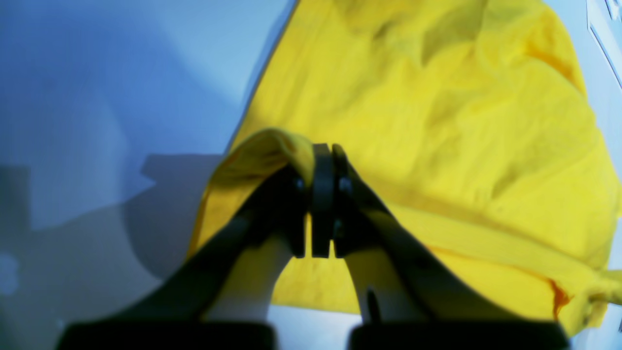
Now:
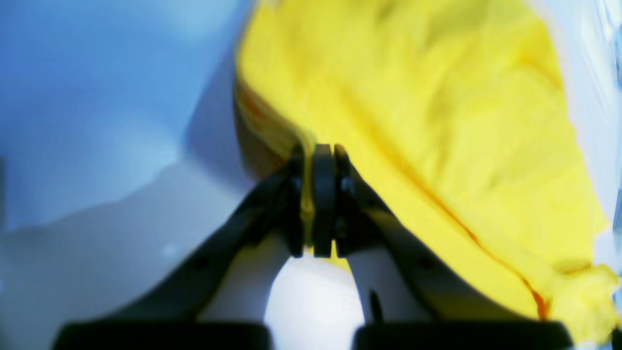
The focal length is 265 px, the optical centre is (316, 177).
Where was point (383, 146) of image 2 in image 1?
[395, 159]
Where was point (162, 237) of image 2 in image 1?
hidden
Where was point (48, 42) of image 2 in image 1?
[107, 109]
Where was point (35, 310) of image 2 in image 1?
hidden
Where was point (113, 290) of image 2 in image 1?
hidden
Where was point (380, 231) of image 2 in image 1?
on the gripper
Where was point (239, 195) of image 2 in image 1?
hidden
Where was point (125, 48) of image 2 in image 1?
[166, 105]
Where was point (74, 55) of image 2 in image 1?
[127, 117]
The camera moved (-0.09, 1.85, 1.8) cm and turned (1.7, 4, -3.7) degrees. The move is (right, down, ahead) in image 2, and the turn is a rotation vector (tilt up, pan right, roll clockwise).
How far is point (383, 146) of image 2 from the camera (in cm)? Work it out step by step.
In image 1: (395, 159)
Lens distortion: small
Without the rotation = (395, 159) rotated by (-1.7, -4, 3.7) degrees = (376, 172)
Disparity in y = 172 - 146 = 26 px
Pixels from centre = 172 - 177 = -5 px
Depth = (focal length × move down - pixels from centre × move ahead) / disparity = (265 × 1.85 - (-5) × 1.8) / 26 = (490.25 - (-9)) / 26 = 499.25 / 26 = 19.2 cm
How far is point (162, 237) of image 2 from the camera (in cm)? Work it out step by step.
In image 1: hidden, so can't triangulate
Estimated depth ≈ 13.1 cm
